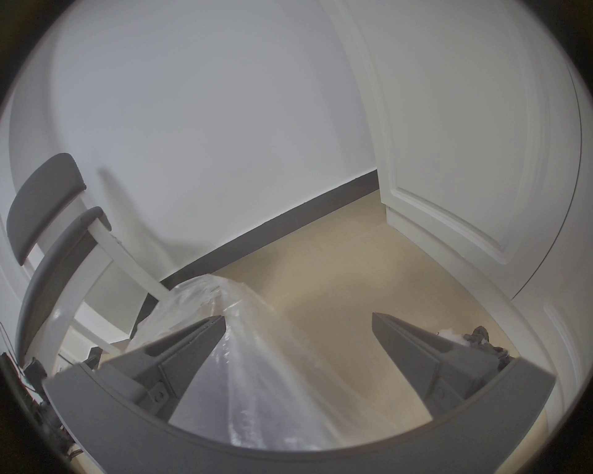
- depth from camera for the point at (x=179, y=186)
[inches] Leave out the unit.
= 17.1
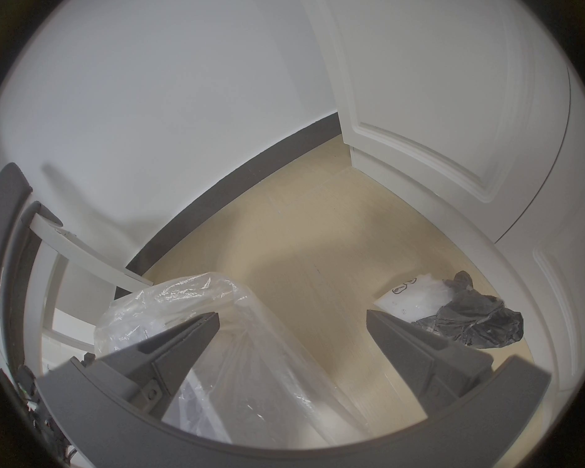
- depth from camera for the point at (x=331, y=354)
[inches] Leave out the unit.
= 9.3
